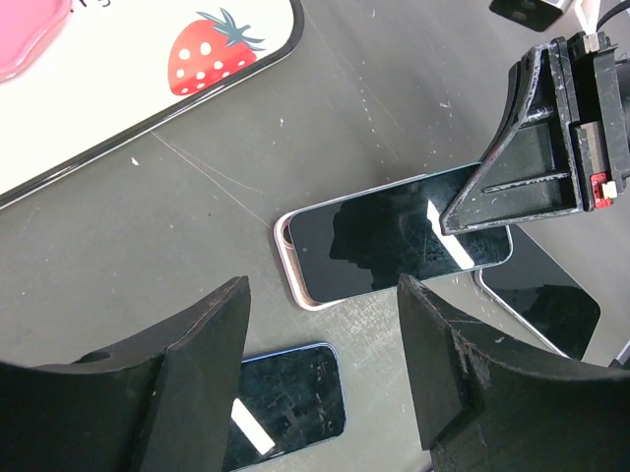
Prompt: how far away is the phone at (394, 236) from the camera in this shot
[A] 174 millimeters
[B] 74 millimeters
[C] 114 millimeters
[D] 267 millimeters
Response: [D] 267 millimeters

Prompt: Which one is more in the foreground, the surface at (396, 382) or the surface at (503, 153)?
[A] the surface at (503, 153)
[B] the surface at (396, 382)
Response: [A] the surface at (503, 153)

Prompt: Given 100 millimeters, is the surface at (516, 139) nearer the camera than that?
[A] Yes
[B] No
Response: [B] No

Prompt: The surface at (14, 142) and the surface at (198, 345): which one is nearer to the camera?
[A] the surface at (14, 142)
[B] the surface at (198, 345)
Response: [B] the surface at (198, 345)

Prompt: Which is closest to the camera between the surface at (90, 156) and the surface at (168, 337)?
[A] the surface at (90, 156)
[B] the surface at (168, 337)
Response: [B] the surface at (168, 337)

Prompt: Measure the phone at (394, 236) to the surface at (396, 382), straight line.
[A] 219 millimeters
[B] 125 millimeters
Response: [B] 125 millimeters

